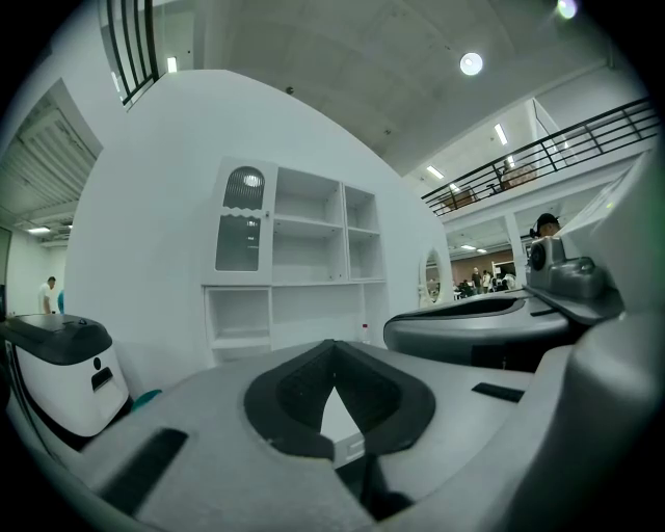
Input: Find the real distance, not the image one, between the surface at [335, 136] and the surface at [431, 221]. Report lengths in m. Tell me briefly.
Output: About 1.6 m.
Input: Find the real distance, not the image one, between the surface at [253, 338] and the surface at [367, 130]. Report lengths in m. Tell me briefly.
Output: About 5.6 m.
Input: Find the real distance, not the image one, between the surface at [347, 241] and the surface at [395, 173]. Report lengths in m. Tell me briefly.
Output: About 1.5 m.
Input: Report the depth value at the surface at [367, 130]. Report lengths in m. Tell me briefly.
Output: It's about 3.8 m away.
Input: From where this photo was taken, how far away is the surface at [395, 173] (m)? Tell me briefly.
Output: I'd estimate 1.7 m.
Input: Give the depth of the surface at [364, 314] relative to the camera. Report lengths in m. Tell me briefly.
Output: I'd say 1.2 m.
